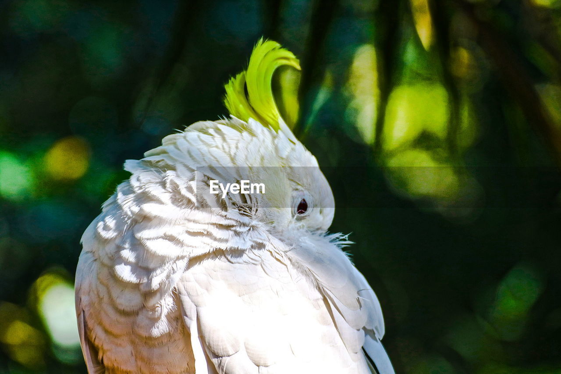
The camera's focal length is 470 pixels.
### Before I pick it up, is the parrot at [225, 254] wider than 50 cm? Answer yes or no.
no

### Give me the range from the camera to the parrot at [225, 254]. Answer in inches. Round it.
13

